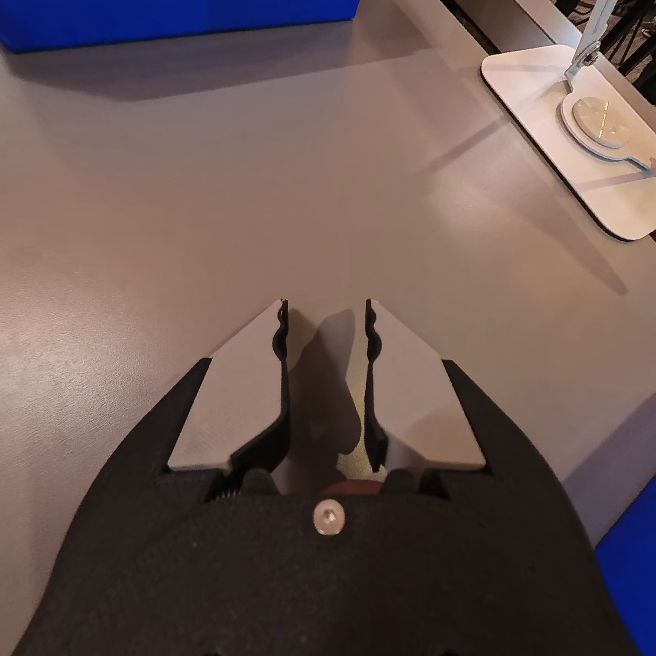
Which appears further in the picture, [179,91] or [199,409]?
[179,91]

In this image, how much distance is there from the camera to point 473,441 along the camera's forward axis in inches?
2.65

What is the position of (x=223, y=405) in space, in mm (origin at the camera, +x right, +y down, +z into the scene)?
(-29, 21, 76)

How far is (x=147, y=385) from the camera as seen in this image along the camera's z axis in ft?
0.443

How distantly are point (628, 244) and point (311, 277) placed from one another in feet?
0.928

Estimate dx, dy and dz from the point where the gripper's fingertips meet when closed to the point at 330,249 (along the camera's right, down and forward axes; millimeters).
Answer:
(2, -37, 26)

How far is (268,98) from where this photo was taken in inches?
8.11

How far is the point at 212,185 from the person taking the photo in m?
0.175

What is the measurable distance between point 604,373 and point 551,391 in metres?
0.051

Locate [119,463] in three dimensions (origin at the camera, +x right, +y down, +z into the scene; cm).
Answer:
(-4.7, 3.1, 6.2)

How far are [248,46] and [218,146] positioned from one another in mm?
107

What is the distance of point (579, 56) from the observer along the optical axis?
273mm

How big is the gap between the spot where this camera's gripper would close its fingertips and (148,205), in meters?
0.121

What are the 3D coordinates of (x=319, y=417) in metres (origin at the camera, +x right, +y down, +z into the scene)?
(-0.005, 0.048, 0.147)

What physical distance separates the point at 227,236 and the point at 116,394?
4.01 inches

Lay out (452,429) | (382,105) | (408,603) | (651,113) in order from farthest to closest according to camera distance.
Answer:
(651,113) > (382,105) > (452,429) > (408,603)

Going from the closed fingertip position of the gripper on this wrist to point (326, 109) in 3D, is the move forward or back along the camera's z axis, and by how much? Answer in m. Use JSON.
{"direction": "forward", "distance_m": 0.062}

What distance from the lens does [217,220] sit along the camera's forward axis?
0.169 m

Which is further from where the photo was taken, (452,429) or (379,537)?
(452,429)

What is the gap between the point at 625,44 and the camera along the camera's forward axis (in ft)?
6.171

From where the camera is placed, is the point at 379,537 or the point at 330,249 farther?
the point at 330,249

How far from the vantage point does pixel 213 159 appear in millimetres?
181

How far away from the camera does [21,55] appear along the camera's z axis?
6.87 inches

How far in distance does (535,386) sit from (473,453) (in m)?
0.153

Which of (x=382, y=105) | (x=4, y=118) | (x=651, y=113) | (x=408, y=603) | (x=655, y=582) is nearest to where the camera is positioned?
(x=408, y=603)

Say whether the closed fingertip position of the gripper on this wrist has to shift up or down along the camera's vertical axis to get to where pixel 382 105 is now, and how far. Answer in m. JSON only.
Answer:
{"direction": "up", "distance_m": 0.170}

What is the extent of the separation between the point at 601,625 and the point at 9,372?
0.206m
